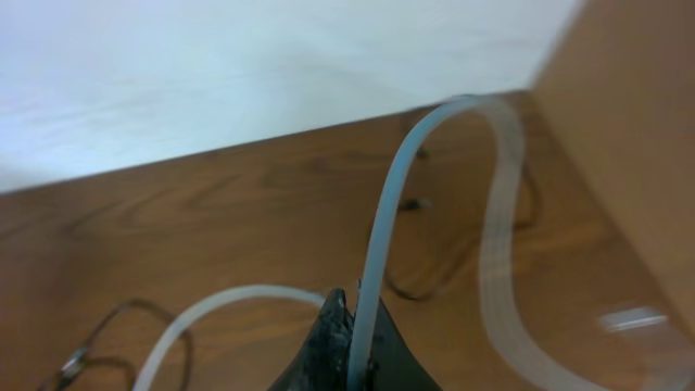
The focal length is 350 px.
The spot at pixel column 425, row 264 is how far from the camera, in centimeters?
About 55.8 cm from the camera.

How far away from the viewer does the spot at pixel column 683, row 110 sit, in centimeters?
About 46.5 cm from the camera.

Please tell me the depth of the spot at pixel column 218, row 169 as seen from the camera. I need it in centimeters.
Roughly 63.7 cm.

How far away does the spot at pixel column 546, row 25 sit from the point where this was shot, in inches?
Depth: 23.9 in.

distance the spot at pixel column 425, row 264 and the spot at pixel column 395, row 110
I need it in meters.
0.310 m or so.

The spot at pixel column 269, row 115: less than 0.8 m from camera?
Yes

